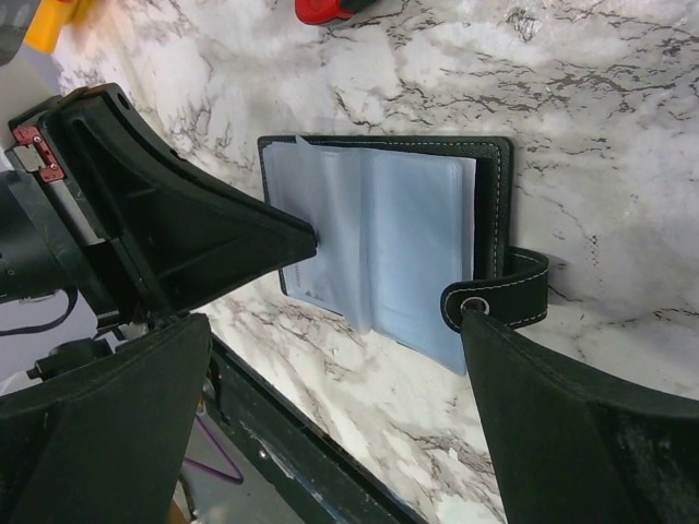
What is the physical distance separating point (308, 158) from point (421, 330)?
0.103 metres

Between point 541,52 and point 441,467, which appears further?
point 441,467

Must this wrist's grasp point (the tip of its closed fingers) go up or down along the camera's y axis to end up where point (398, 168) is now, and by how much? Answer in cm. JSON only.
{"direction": "up", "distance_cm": 6.0}

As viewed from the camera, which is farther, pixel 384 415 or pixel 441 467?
pixel 384 415

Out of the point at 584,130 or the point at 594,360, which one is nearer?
the point at 584,130

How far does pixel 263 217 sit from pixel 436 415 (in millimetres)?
138

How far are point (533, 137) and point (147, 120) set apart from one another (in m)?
0.347

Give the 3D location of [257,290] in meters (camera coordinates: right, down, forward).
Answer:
(-0.074, 0.021, 0.333)

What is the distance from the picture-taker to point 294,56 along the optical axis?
21.6 centimetres

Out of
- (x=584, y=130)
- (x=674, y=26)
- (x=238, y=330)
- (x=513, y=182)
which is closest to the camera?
(x=674, y=26)

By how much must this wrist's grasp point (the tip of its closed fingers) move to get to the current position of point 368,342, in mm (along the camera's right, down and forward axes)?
(16, 26, 103)

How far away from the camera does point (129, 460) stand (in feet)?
0.303

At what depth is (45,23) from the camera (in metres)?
0.384

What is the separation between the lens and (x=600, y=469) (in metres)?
0.066

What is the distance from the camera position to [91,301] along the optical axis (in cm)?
18.2

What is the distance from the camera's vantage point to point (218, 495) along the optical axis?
0.645 meters

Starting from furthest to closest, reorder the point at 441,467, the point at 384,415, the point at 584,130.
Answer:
the point at 384,415
the point at 441,467
the point at 584,130

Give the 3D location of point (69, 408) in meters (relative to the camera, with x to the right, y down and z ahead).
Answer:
(-0.049, 0.025, 0.074)

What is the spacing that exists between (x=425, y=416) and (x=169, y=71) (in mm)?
300

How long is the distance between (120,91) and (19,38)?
0.038 meters

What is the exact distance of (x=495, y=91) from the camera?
15.0cm

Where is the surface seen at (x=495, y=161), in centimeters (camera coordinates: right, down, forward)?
(5.1, -3.7, 15.2)

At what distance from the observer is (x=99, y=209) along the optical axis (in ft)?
0.552

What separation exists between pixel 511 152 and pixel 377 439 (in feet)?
0.675

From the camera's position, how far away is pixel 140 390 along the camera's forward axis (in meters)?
0.097

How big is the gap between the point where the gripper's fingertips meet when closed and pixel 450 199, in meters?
0.061

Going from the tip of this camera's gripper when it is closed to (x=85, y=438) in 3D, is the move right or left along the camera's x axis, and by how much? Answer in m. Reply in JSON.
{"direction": "left", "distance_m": 0.043}
